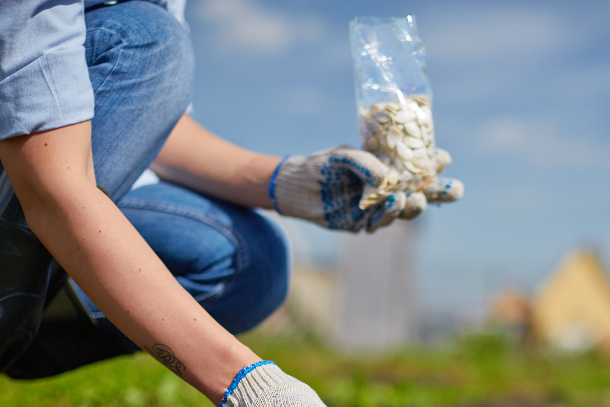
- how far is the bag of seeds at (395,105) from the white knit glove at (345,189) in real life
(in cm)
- around 10.3 centimeters
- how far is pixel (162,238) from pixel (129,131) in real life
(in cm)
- around 12.1 centimeters
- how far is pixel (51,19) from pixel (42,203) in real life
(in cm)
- around 14.7 centimeters
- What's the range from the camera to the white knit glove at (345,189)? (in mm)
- around 875 millimeters
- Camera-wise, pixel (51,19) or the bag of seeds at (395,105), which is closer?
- pixel (51,19)
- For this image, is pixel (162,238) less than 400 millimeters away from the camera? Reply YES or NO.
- NO
